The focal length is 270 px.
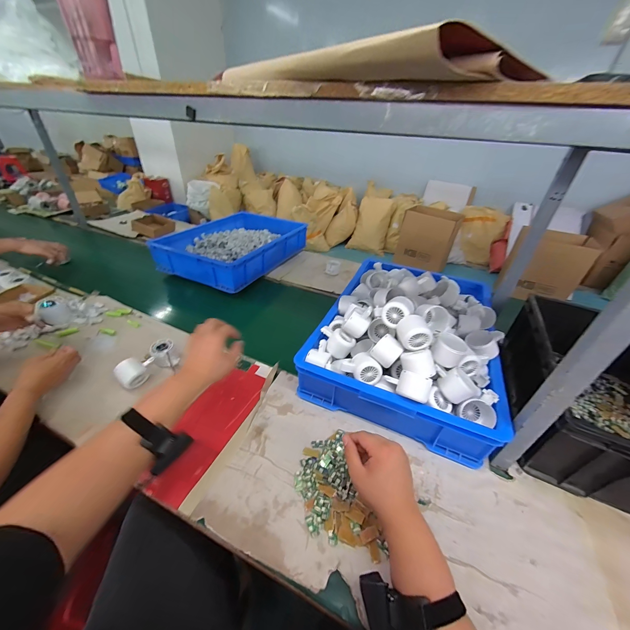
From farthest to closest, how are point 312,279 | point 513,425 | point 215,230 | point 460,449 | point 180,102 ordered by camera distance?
point 215,230 > point 312,279 > point 460,449 > point 513,425 > point 180,102

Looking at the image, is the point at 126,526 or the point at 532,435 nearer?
the point at 532,435

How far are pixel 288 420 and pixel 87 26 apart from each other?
86.0 centimetres

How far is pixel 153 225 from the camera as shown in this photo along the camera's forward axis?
142.6cm

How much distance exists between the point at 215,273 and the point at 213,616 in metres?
0.875

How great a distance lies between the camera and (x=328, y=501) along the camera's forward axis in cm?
45.9

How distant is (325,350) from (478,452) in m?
0.354

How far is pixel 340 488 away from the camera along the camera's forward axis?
47.4cm

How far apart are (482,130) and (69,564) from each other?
2.374 feet

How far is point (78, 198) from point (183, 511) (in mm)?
1761

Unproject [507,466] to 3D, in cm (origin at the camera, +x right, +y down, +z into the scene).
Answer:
(36.9, 29.0, 51.2)

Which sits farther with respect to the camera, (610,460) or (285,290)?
(285,290)

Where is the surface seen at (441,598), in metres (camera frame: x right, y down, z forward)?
(0.150, 0.337, 0.317)

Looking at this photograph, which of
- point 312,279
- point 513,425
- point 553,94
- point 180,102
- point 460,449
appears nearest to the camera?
point 553,94

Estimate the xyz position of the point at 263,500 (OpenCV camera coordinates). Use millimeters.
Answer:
(-89, 323, 465)

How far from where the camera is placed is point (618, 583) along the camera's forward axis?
39.4 centimetres

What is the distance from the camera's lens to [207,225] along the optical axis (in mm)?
1341

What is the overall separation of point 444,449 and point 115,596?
67.0 centimetres

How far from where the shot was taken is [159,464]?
1.388ft

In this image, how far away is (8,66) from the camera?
0.610 meters

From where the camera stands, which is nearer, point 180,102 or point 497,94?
point 497,94

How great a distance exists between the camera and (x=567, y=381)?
14.89 inches

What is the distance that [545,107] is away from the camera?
27.0 centimetres
